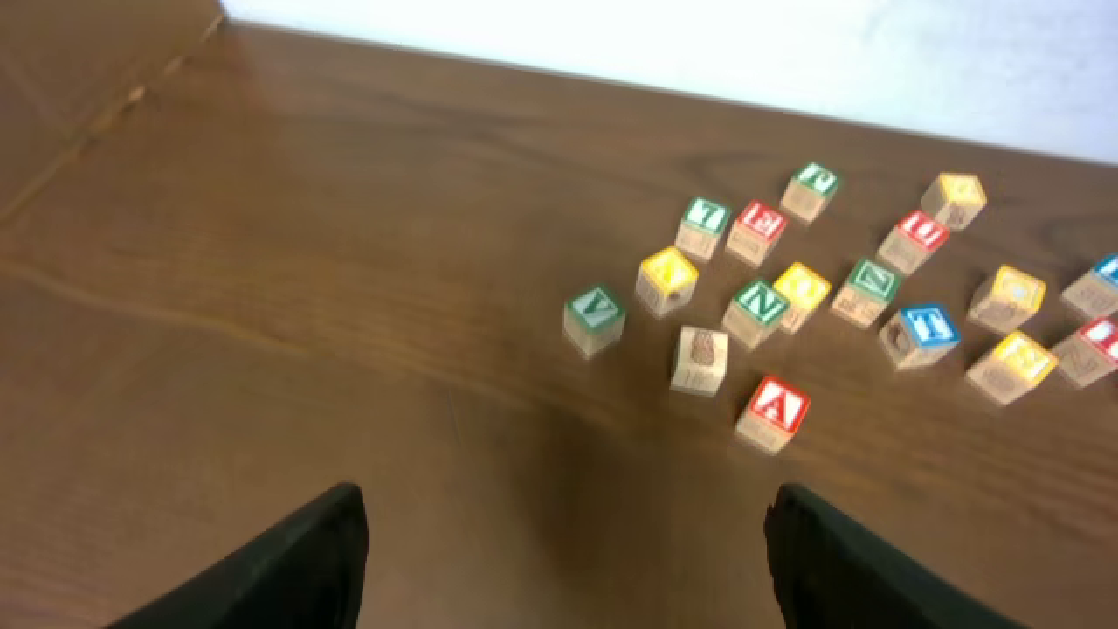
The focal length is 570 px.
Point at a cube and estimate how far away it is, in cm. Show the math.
Position in the image: (771, 420)
Edges: (756, 444), (789, 387)
Size in the image = sqrt((789 - 756)^2 + (444 - 387)^2) = 66 px
Physical size: about 4.1 cm
Depth = focal length * physical size / size in the image = 570 * 4.1 / 66 = 35.4 cm
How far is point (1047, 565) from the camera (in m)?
0.319
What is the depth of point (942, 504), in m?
0.337
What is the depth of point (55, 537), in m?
0.321
